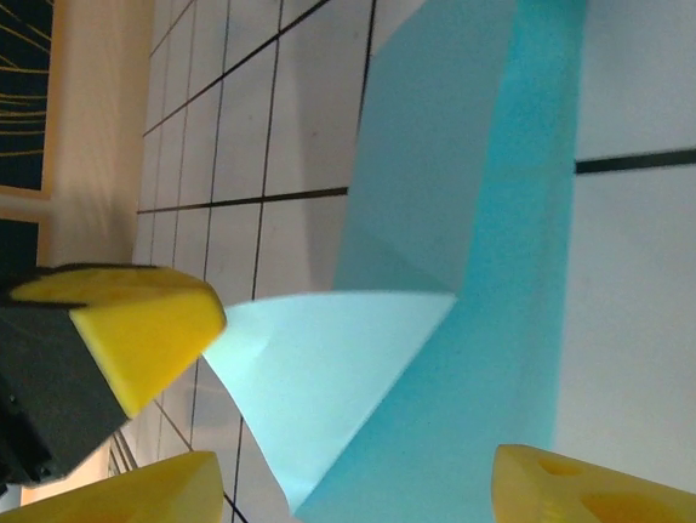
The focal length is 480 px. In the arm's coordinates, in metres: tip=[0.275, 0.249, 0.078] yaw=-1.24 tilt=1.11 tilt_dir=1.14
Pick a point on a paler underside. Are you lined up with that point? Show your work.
Paler underside: pixel (319, 364)
Going straight down, the gripper lands at: (556, 446)
Offset right in the image: about -0.056 m
Offset up in the image: about 0.025 m
Image right, in the arm's axes = (cos(yaw), sin(yaw)) = (cos(-1.24), sin(-1.24)) = (0.325, -0.946)
Image up, in the arm's axes = (-sin(yaw), cos(yaw)) = (0.946, 0.325)
Move = offset right * image right + offset up * image up = -0.056 * (0.325, -0.946) + 0.025 * (0.946, 0.325) = (0.005, 0.061) m
New position = tip + move = (0.275, 0.249) + (0.005, 0.061) = (0.280, 0.310) m
Length of the move = sqrt(0.005^2 + 0.061^2) = 0.061 m
Lined up (within 0.02 m)? 0.061 >= 0.02, so no
